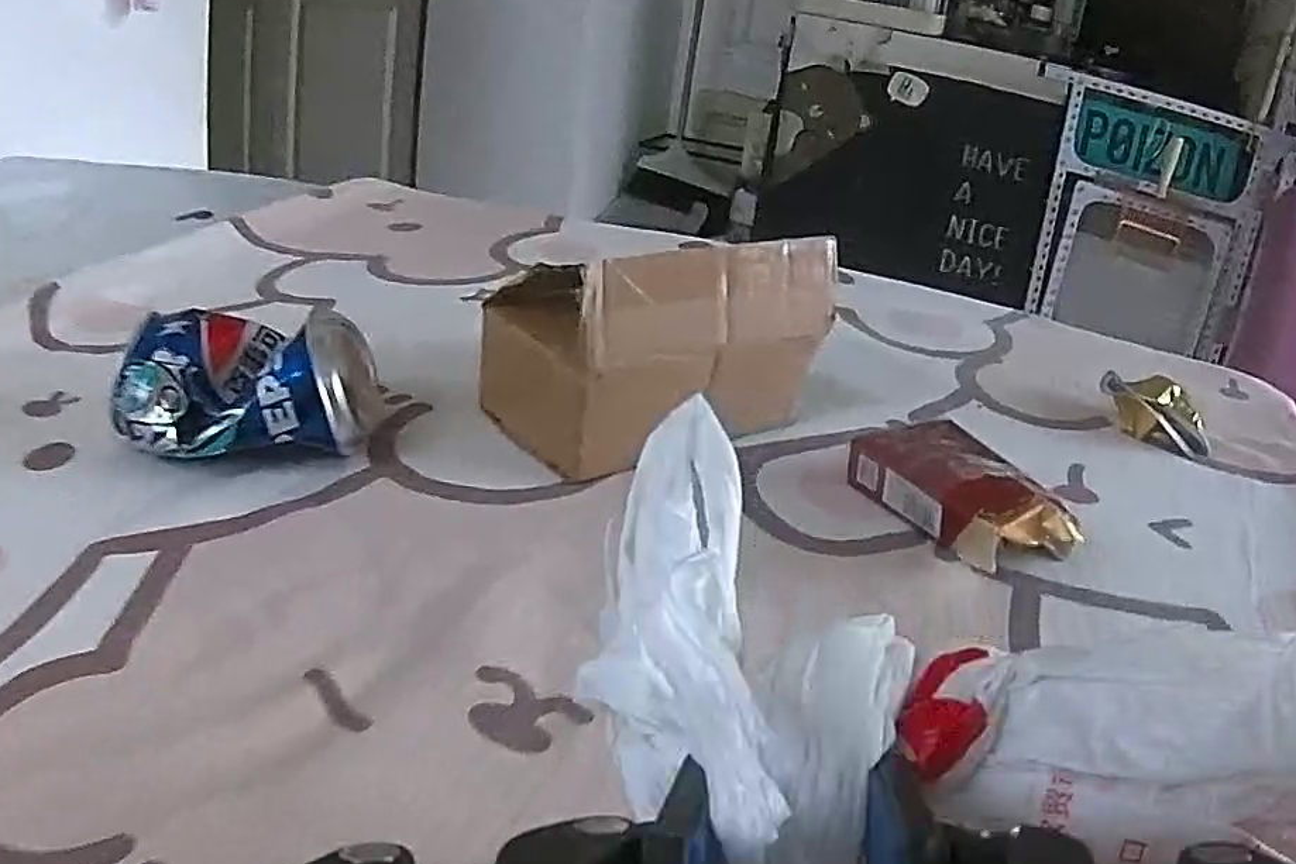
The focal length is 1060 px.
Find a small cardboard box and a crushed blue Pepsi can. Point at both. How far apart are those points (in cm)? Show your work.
Small cardboard box: at (585, 351), depth ≈ 39.0 cm
Crushed blue Pepsi can: at (209, 382), depth ≈ 37.3 cm
Difference across the image ≈ 15.6 cm
Depth difference = 39.0 − 37.3 = 1.7 cm
Straight-line distance = √(difference across the image² + depth difference²) = √(15.6² + 1.7²) = 15.7 cm
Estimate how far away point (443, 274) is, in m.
0.616
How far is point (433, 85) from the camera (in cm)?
221.6
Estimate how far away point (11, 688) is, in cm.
25.9
